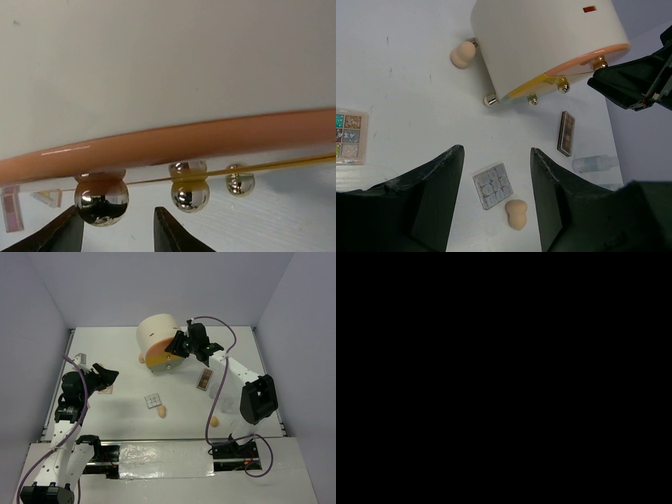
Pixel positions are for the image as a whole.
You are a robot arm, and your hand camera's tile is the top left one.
Operator: Depth reading at the chrome knob near x=102, y=202 in mm?
Robot: 120 millimetres
Operator: Could you tell me how far to the left or right the chrome knob near x=102, y=202 is from the fingers in mm?
Robot: Left by 5 millimetres
